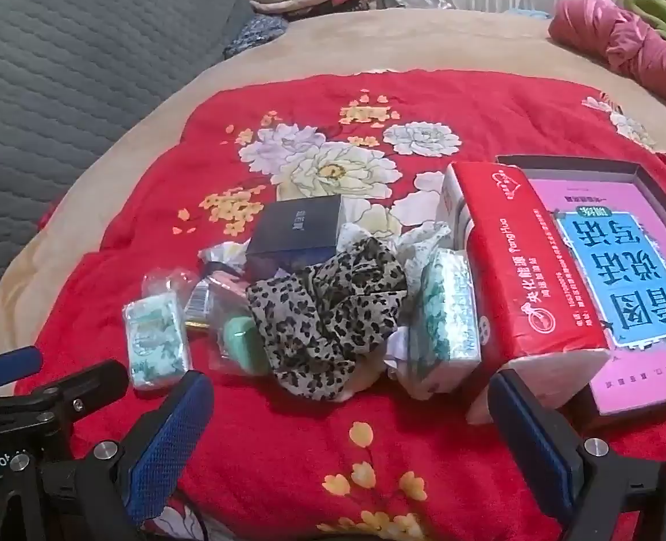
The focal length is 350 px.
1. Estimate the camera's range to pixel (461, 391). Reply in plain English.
205 mm.
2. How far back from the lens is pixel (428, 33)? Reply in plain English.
Pixel (428, 33) sits about 978 mm away.
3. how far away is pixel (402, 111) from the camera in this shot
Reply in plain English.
Maybe 525 mm.
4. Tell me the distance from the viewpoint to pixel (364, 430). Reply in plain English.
The camera is 211 mm from pixel (364, 430).
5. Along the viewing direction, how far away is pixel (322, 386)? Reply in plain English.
Depth: 214 mm.
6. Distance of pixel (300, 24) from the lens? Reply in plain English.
Close to 1374 mm.
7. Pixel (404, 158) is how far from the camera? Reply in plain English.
433 mm, roughly.
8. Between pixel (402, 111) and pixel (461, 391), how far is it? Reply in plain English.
I get 464 mm.
